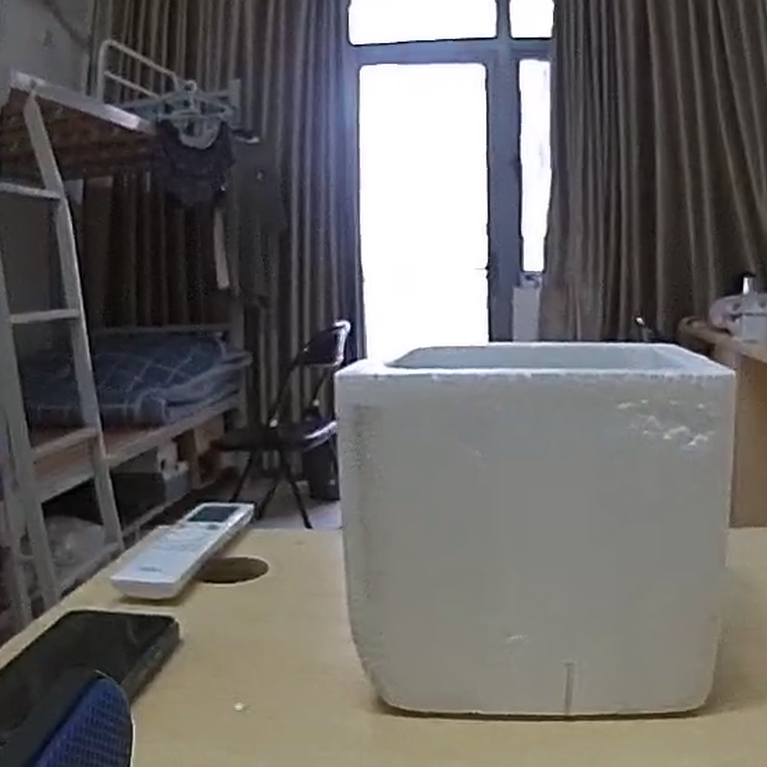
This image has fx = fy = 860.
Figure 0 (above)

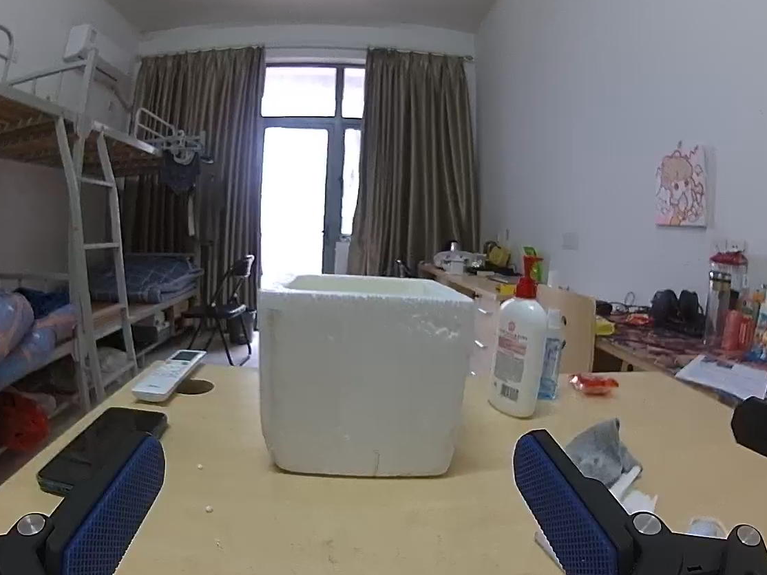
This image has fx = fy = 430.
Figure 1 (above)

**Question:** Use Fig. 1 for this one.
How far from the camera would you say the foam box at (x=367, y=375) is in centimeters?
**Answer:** about 33.4 centimetres

